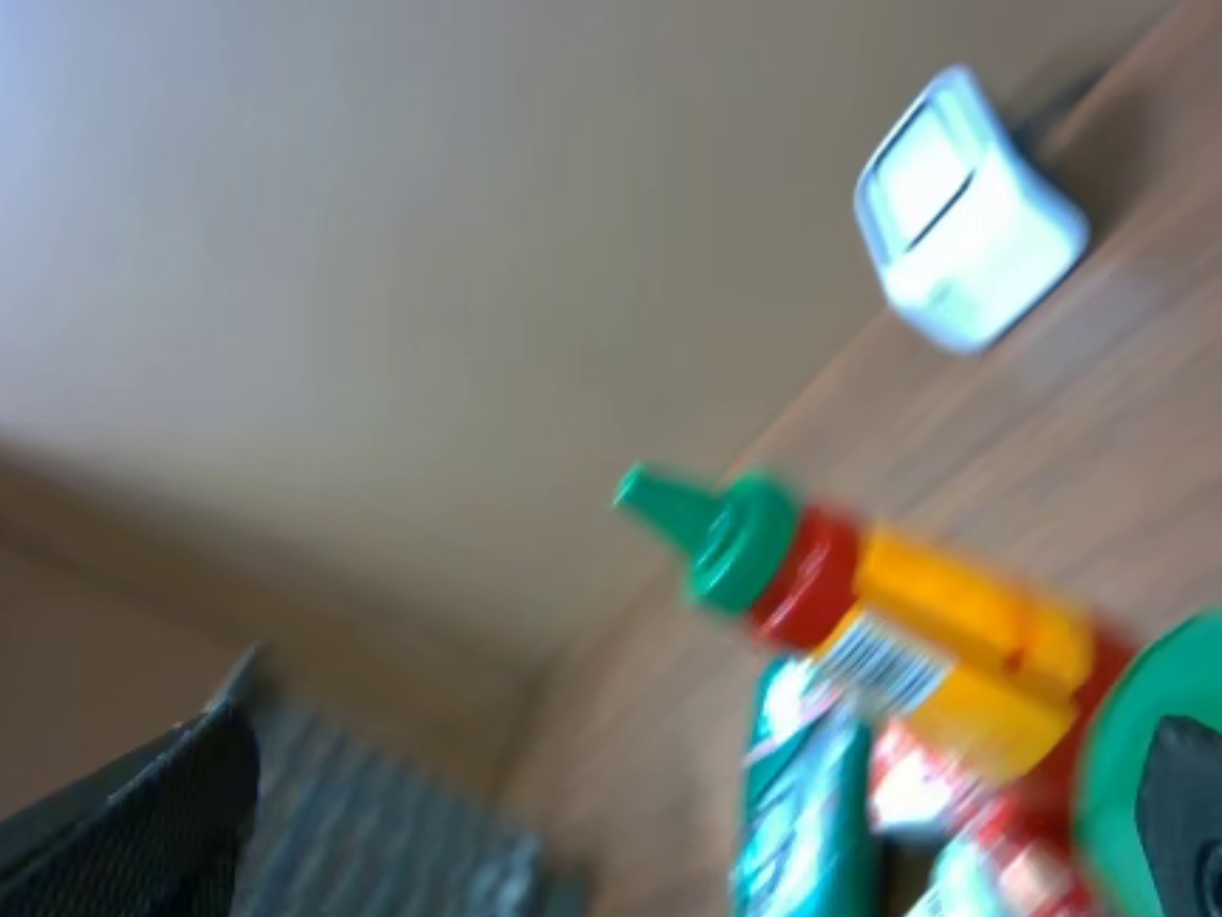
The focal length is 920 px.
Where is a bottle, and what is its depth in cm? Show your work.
Position in the image: (943, 641)
Endpoints: (823, 675), (898, 535)
Apparent size = √((898 − 823)² + (675 − 535)²) = 159 px
Actual size ≈ 4.2 cm
Depth = focal length × actual size ÷ apparent size = 920 × 4.2 ÷ 159 = 24.3 cm
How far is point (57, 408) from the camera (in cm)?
97.9
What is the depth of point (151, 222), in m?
0.768
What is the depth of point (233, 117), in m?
0.681
